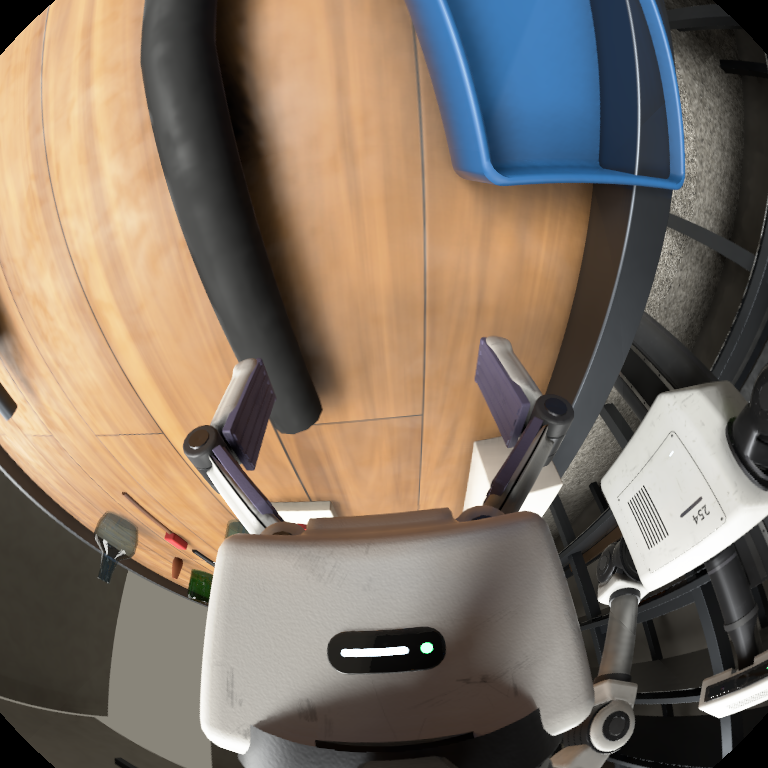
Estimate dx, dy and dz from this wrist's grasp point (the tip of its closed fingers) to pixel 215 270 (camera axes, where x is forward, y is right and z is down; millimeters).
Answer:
(-11, -77, -48)

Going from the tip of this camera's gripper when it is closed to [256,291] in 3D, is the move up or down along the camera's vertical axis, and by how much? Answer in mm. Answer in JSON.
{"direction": "up", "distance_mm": 40}

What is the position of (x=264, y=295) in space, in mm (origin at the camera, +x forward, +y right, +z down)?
(146, -62, -46)

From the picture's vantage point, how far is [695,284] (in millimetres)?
1019

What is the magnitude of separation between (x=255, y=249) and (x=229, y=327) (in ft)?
0.145

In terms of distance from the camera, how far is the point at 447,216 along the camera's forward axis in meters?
0.154

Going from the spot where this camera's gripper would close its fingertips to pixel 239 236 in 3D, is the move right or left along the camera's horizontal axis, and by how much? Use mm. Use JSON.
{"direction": "left", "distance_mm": 64}

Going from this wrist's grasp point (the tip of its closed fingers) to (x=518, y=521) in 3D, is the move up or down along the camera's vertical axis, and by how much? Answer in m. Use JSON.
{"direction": "down", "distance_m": 0.035}

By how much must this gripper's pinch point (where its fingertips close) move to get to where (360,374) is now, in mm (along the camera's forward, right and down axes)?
(88, -12, 1)

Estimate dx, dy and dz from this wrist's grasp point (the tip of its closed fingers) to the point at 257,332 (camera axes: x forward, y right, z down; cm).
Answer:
(1.6, -6.3, -2.0)

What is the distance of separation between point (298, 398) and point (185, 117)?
0.172m

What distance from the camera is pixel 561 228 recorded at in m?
0.157

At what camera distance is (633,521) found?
0.380 meters

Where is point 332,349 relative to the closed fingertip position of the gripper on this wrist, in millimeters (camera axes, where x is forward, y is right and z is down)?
(72, -31, -16)

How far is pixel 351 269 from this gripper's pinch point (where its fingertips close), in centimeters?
7.2

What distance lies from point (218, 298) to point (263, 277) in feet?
0.085

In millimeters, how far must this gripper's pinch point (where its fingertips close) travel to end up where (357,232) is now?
82

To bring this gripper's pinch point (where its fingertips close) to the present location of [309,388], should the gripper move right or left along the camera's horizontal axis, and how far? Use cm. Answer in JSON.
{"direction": "left", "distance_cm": 4.4}

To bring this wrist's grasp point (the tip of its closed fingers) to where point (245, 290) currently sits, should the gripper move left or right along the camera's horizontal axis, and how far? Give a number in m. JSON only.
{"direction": "left", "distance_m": 0.064}

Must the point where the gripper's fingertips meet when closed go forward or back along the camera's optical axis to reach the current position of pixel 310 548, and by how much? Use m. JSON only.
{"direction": "back", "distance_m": 0.085}
